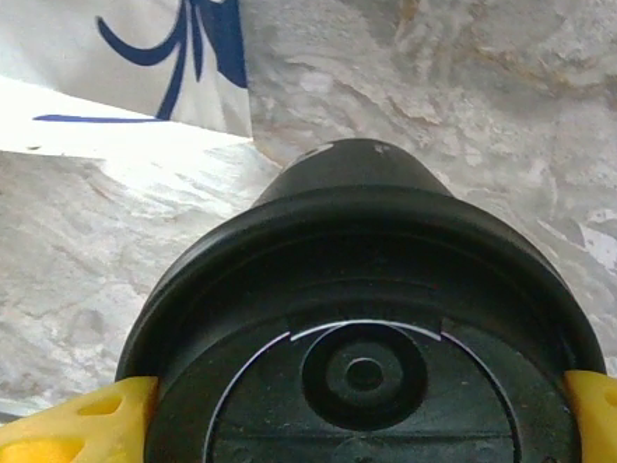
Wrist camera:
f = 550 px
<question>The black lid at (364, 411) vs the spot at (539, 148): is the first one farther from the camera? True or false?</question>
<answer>False</answer>
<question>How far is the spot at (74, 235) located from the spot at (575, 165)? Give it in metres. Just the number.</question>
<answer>0.381</answer>
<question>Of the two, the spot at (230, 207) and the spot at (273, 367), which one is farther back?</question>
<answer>spot at (230, 207)</answer>
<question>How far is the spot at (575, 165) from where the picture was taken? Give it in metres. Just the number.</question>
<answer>0.368</answer>
